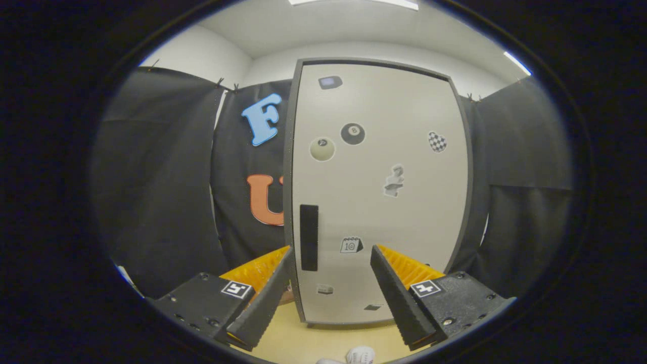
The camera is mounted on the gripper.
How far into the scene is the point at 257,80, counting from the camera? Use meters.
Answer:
~0.991 m
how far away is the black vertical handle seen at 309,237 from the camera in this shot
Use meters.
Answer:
~0.291 m
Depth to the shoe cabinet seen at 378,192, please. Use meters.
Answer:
~0.273 m
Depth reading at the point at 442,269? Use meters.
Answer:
~0.282 m
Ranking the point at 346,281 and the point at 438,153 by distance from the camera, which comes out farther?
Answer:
The point at 346,281
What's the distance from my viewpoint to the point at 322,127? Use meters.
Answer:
~0.272 m
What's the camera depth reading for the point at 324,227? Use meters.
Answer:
~0.287 m
